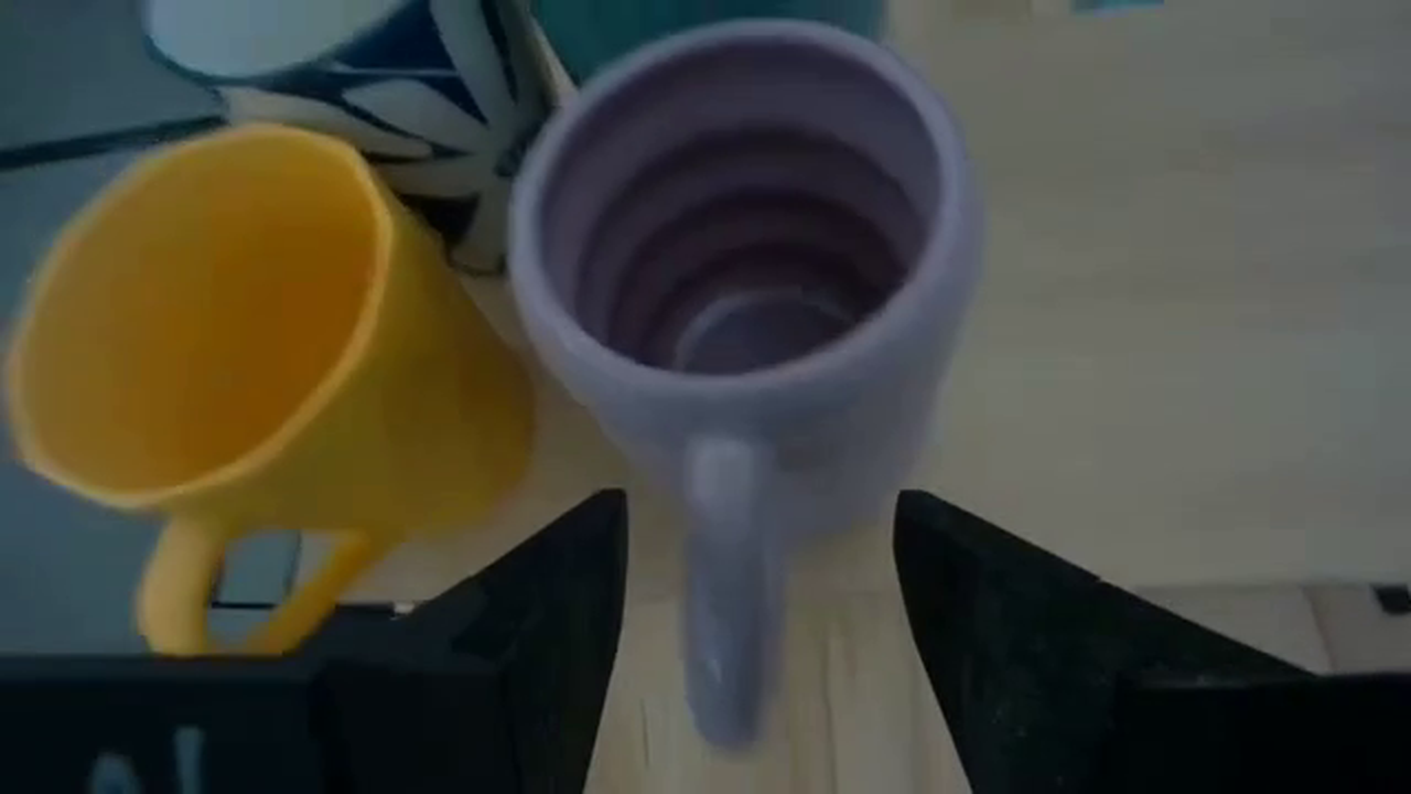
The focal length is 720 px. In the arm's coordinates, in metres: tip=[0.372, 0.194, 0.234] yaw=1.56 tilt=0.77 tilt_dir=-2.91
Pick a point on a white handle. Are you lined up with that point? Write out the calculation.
White handle: at (733, 618)
Spot straight below the gripper: (776, 528)
Offset right in the picture ≈ -0.007 m
Offset up in the picture ≈ -0.013 m
Picture right, in the arm's axes = (cos(yaw), sin(yaw)) = (cos(1.56), sin(1.56)) = (0.011, 1.000)
Picture up, in the arm's axes = (-sin(yaw), cos(yaw)) = (-1.000, 0.011)
Move = offset right · picture right + offset up · picture up = -0.007 · (0.011, 1.000) + (-0.013) · (-1.000, 0.011) = (0.013, -0.007) m
New position = tip + move = (0.372, 0.194) + (0.013, -0.007) = (0.385, 0.187) m
Length of the move = √(0.013² + (-0.007)²) = 0.015 m
Lined up (within 0.02 m)? 0.015 < 0.02, so yes
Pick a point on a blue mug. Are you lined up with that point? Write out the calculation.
Blue mug: at (404, 76)
Spot straight below the gripper: (776, 528)
Offset right in the picture ≈ -0.077 m
Offset up in the picture ≈ 0.103 m
Picture right, in the arm's axes = (cos(yaw), sin(yaw)) = (cos(1.56), sin(1.56)) = (0.011, 1.000)
Picture up, in the arm's axes = (-sin(yaw), cos(yaw)) = (-1.000, 0.011)
Move = offset right · picture right + offset up · picture up = -0.077 · (0.011, 1.000) + 0.103 · (-1.000, 0.011) = (-0.104, -0.076) m
New position = tip + move = (0.372, 0.194) + (-0.104, -0.076) = (0.268, 0.118) m
Length of the move = √((-0.104)² + (-0.076)²) = 0.129 m
Lined up (within 0.02 m)? 0.129 ≥ 0.02, so no
